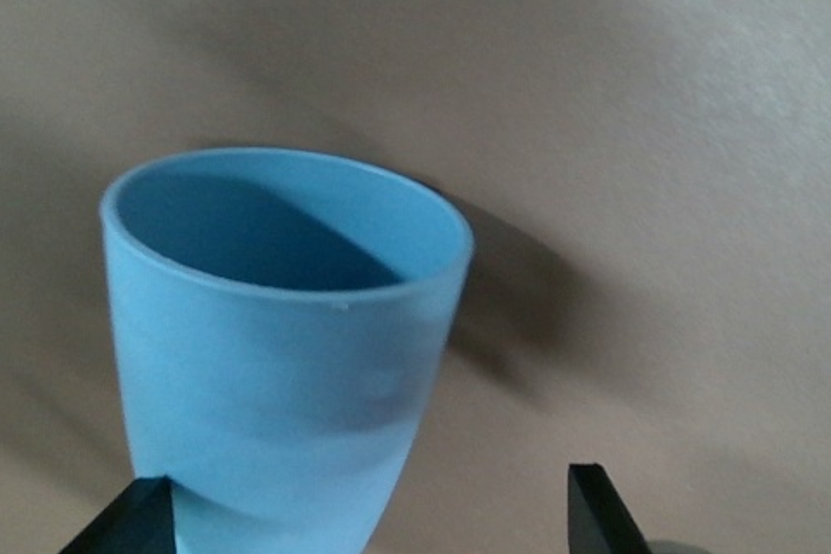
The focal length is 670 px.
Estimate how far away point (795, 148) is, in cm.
15.0
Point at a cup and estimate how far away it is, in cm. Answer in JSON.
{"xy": [310, 402], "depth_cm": 13.2}
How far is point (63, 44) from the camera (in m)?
0.173
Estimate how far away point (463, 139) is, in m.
0.162
